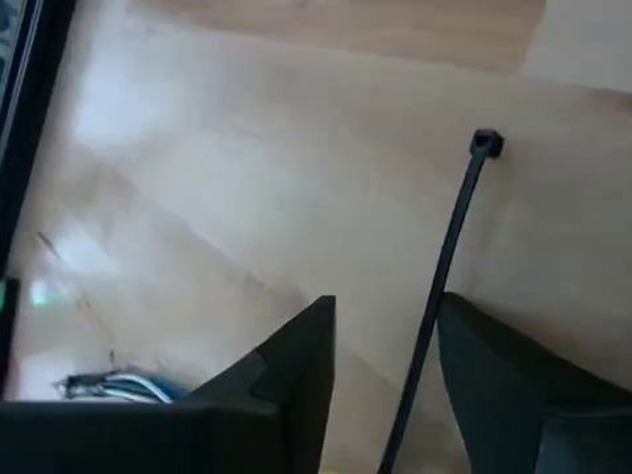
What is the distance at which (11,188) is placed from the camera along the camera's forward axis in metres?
0.31

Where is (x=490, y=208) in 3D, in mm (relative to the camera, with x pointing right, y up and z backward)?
(41, 7, -96)

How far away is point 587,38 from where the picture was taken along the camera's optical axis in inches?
3.35

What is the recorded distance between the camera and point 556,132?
0.288 feet

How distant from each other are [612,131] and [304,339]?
0.242 ft

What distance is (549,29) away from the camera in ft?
0.30

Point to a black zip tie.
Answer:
(447, 250)

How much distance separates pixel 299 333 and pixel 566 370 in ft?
0.15

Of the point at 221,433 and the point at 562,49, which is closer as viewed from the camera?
the point at 221,433

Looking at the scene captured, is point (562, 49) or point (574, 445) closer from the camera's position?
point (574, 445)

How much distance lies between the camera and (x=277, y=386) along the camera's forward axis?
0.06 m

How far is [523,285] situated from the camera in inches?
3.53

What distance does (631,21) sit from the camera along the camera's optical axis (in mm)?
80

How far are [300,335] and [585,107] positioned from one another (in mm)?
75

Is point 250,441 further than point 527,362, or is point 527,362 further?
point 527,362

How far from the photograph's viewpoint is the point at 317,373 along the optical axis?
66mm

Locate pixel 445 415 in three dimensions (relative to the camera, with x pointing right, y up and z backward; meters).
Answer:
(0.031, -0.043, -0.100)
